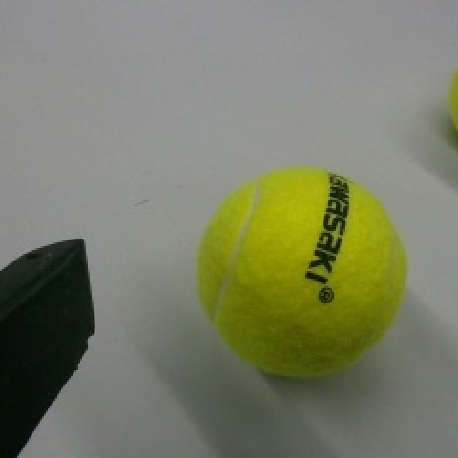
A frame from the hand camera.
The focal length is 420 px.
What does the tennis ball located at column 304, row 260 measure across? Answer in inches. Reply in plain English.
The estimated width of the tennis ball located at column 304, row 260 is 2.3 in.
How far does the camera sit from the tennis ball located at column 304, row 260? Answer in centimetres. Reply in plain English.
From the lens, the tennis ball located at column 304, row 260 is about 10.4 cm away.
